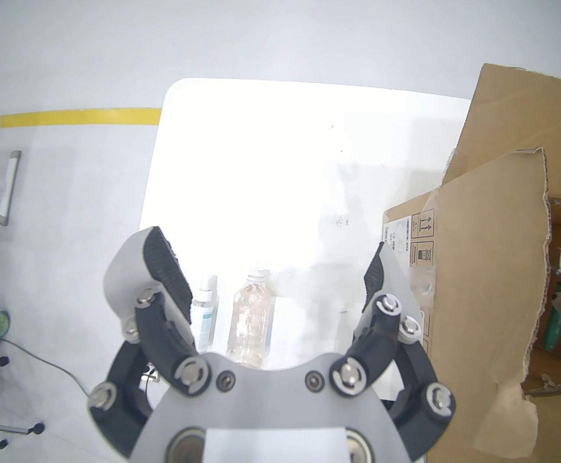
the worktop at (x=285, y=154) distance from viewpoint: 42.1 centimetres.
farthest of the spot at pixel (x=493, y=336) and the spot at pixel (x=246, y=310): The spot at pixel (x=246, y=310).
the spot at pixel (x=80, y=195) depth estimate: 113.7 centimetres.
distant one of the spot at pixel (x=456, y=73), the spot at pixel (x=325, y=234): The spot at pixel (x=456, y=73).
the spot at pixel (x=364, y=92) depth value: 41.5 centimetres.
